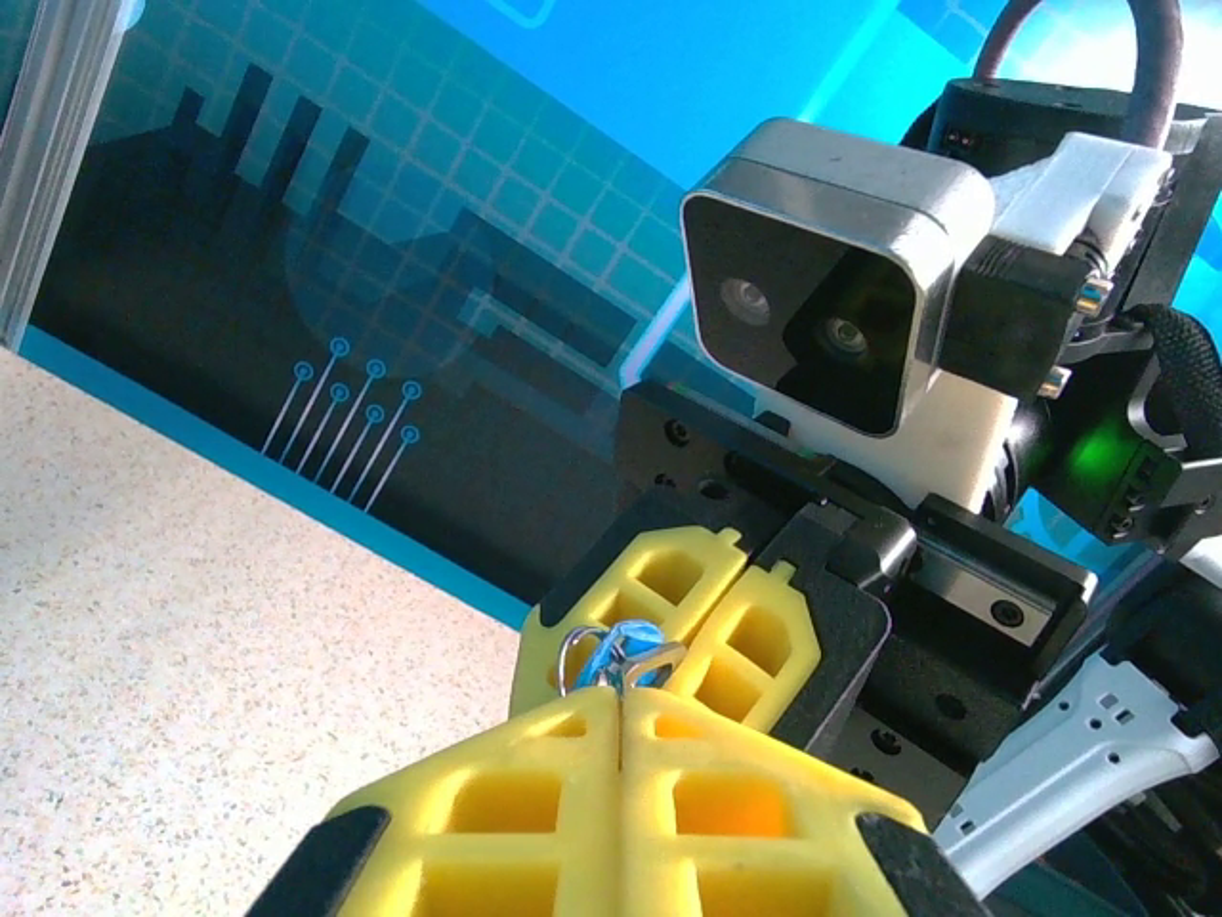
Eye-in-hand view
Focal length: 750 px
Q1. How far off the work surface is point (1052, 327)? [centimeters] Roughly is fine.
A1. 42

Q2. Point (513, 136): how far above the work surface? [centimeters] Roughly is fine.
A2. 37

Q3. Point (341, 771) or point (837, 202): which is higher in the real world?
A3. point (837, 202)

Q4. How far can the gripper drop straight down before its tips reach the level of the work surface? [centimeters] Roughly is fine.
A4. 35

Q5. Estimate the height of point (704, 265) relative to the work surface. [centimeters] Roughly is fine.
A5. 40

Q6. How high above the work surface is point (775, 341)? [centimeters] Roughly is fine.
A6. 39

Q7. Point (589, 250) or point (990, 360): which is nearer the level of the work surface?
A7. point (589, 250)

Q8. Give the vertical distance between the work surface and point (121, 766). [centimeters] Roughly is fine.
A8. 0

